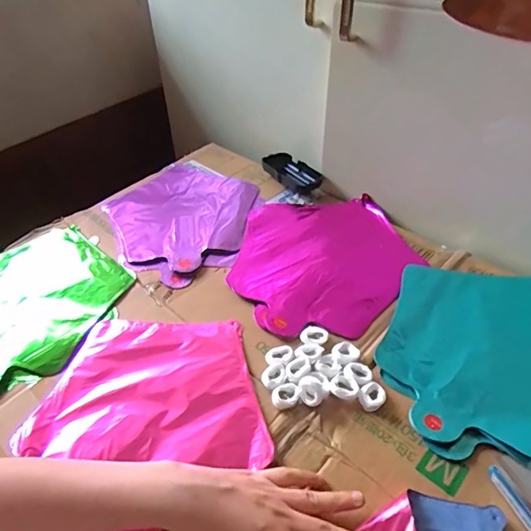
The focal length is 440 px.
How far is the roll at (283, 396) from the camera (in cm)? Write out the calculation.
Edge pixels: (271, 396), (299, 396)
Real size ≈ 2.7 cm
Size in pixels = 299 - 271 = 28 px
Distance = focal length * real size / size in pixels = 440 * 2.7 / 28 = 42.4 cm
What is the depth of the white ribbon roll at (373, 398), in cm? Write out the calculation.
Edge pixels: (361, 406), (383, 387)
Real size ≈ 2.7 cm
Size in pixels = sqrt((383 - 361)^2 + (406 - 387)^2) = 29 px
Distance = focal length * real size / size in pixels = 440 * 2.7 / 29 = 41.0 cm
